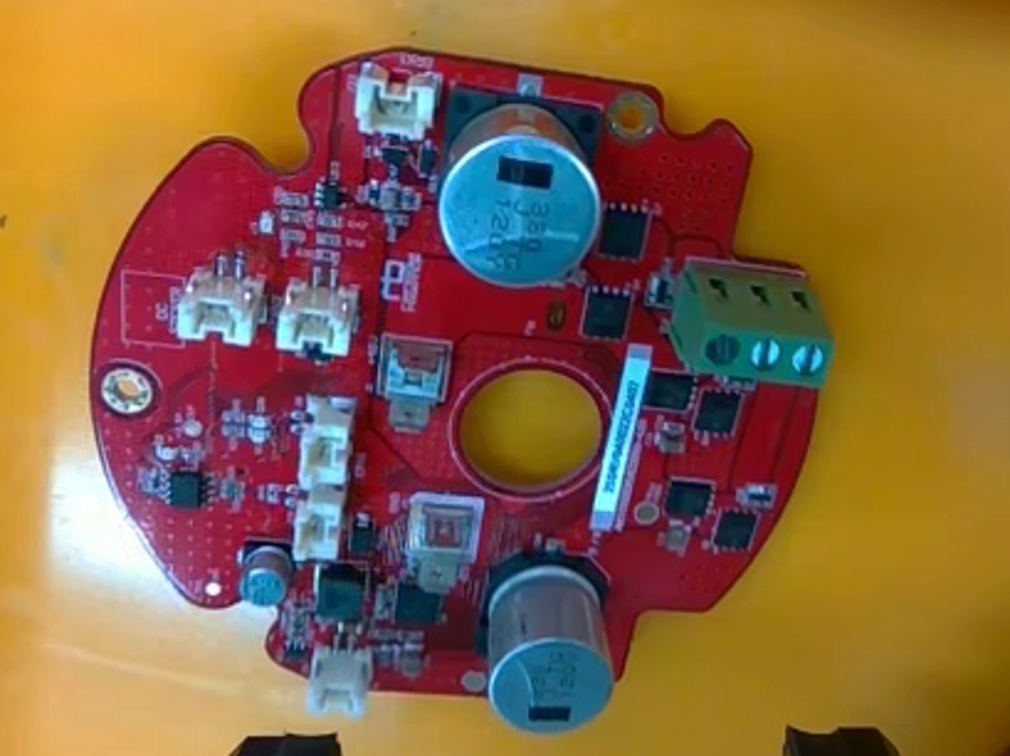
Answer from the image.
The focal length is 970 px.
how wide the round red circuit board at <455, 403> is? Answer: I'd estimate 9.3 cm.
